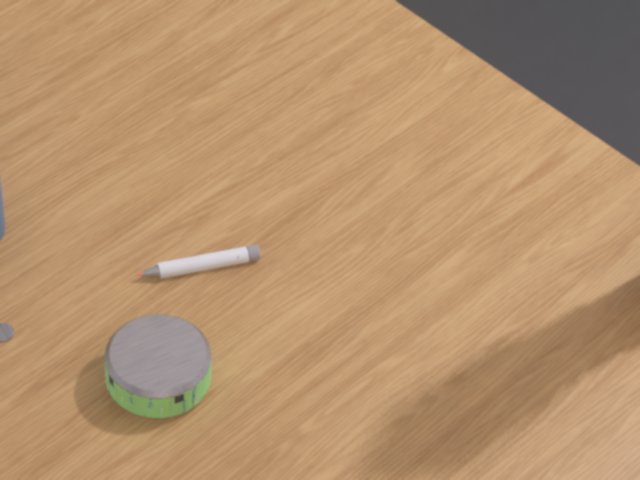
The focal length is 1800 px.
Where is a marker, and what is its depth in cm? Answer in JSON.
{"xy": [203, 262], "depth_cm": 153.1}
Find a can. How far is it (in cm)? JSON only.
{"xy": [158, 366], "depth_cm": 142.4}
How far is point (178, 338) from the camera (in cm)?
144.4
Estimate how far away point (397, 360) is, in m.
1.487
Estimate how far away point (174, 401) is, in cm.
141.6
